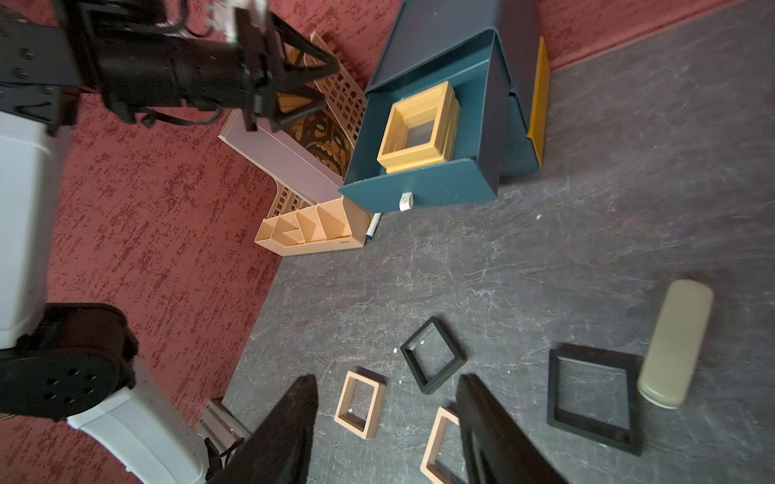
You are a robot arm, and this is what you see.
fingertip plane to the slim beige bar at <682, 323>: 4.5 in
lateral correction for the slim beige bar at <682, 323>: Right 10.0 in
